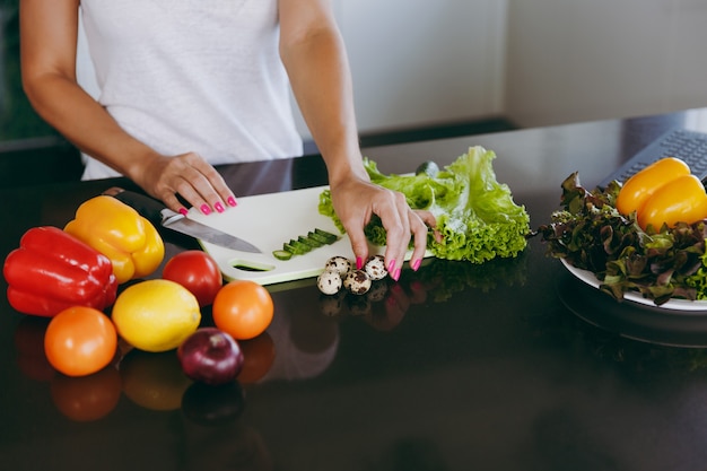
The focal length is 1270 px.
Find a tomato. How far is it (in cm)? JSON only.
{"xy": [80, 341], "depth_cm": 120.4}
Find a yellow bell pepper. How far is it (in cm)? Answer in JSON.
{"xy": [119, 236], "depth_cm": 135.8}
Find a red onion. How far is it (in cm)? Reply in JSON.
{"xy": [210, 356], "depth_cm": 117.0}
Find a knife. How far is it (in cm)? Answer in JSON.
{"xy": [179, 220], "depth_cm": 153.5}
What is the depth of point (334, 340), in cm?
127.8
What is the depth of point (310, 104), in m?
1.777
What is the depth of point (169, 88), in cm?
191.0
